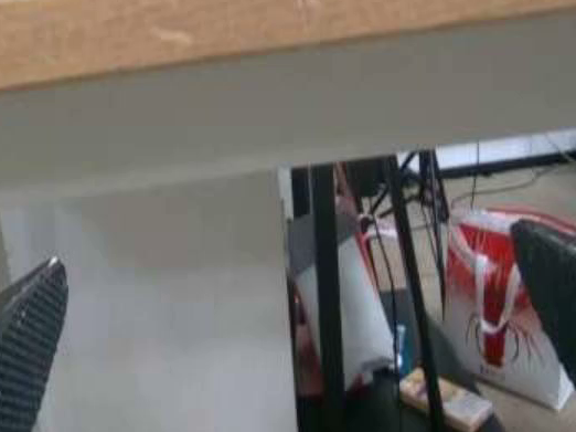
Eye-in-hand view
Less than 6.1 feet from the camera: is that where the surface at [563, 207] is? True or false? false
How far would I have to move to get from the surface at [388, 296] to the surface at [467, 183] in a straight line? around 5.1 feet
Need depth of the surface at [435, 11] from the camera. around 0.6 feet
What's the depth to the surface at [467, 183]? around 9.8 feet
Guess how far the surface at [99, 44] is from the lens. around 0.5 feet
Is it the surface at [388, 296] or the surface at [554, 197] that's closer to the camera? the surface at [388, 296]
